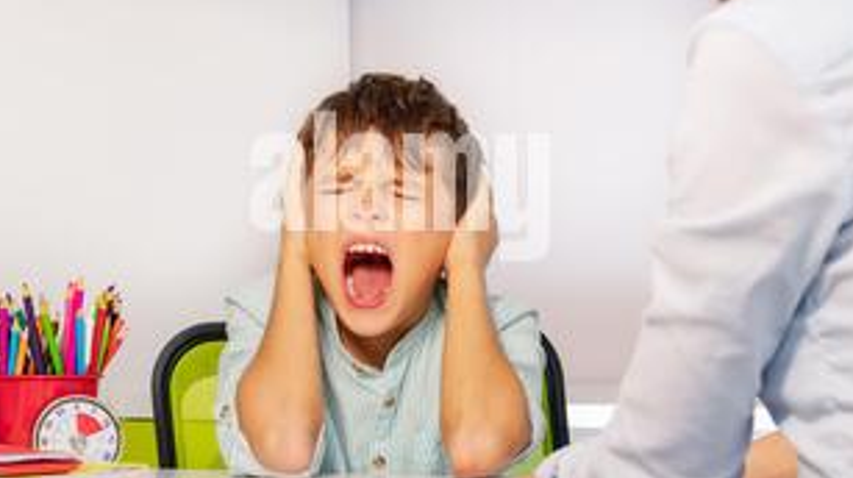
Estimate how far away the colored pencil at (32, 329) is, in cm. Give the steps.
Edges: (25, 285), (43, 374)
Physical size across the view ~ 7.9 cm
Size in the image = sqrt((43 - 25)**2 + (374 - 285)**2) = 91 px
Focal length ~ 2140 px
Distance = focal length * physical size / size in the image = 2140 * 7.9 / 91 = 185.8 cm
